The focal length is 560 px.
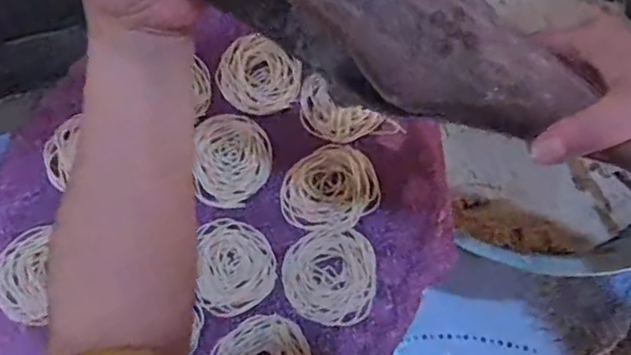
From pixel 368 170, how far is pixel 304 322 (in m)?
0.13

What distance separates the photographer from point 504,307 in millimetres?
626

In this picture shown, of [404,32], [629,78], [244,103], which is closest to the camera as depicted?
[404,32]

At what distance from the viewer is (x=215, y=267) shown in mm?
427

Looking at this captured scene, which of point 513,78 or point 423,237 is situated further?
point 423,237

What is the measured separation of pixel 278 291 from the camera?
0.42 meters

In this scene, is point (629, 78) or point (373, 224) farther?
point (373, 224)

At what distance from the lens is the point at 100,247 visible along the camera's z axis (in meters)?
0.29

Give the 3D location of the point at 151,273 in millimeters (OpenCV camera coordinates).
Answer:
(-92, 54, 309)

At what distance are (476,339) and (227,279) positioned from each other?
326 millimetres

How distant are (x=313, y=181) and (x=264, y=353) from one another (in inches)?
5.42

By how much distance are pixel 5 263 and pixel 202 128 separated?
185 mm

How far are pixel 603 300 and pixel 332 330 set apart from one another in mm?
371

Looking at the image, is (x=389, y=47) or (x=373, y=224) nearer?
(x=389, y=47)

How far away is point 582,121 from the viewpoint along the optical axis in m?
0.28

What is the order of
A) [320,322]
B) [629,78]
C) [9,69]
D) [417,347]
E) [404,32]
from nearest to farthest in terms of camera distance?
1. [404,32]
2. [629,78]
3. [320,322]
4. [417,347]
5. [9,69]

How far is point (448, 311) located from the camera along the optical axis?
2.041ft

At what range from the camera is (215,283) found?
1.392ft

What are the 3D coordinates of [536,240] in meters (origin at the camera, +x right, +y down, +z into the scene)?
(0.221, 0.065, 0.574)

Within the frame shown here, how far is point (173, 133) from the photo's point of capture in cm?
32.2

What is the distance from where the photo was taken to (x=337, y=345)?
16.11 inches

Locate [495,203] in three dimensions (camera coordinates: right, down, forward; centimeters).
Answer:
(18.9, 2.8, 60.0)

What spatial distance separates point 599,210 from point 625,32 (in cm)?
32.1
